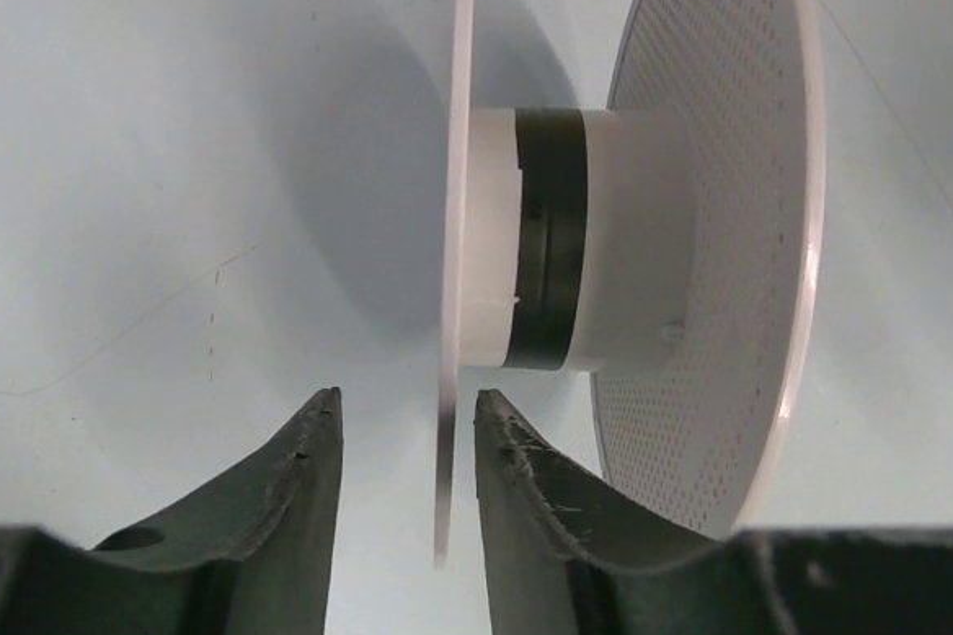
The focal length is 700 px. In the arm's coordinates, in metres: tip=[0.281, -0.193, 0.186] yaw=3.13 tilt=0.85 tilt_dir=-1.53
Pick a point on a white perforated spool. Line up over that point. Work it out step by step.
White perforated spool: at (720, 43)
Going straight down, the gripper lands at: (437, 347)
Error right in the image ≈ 0.071 m
Error up in the image ≈ 0.081 m
Image right, in the arm's axes = (cos(yaw), sin(yaw)) = (cos(3.13), sin(3.13)) = (-1.000, 0.012)
Image up, in the arm's axes = (-sin(yaw), cos(yaw)) = (-0.012, -1.000)
Move = error right × image right + error up × image up = 0.071 × (-1.000, 0.012) + 0.081 × (-0.012, -1.000) = (-0.072, -0.080) m
New position = tip + move = (0.281, -0.193) + (-0.072, -0.080) = (0.209, -0.273) m
Distance to move = √((-0.072)² + (-0.080)²) = 0.108 m
Already lined up (within 0.02 m)? 0.108 ≥ 0.02, so no
